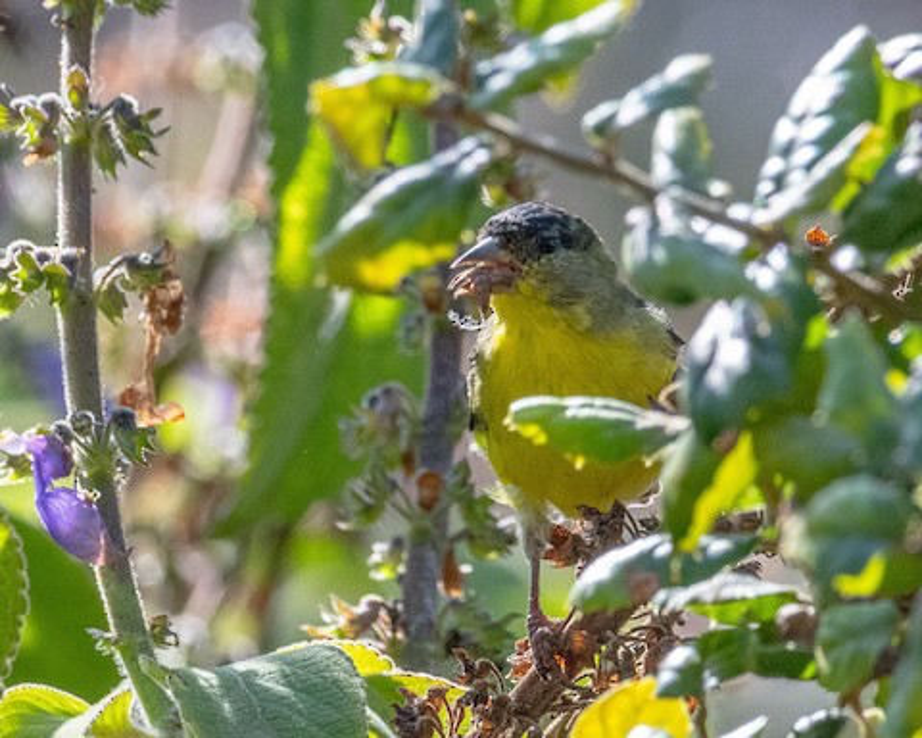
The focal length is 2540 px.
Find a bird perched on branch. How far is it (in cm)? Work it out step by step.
Position in the image: (558, 356)
Edge pixels: (538, 660), (546, 206)
Span in the image = √((546 - 538)² + (660 - 206)²) = 454 px
True span ≈ 9.0 cm
Depth = focal length · true span / span in the image = 2540 · 9.0 / 454 = 50.4 cm
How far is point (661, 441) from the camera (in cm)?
27.1
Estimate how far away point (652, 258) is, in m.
0.258
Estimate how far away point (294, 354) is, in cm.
49.4
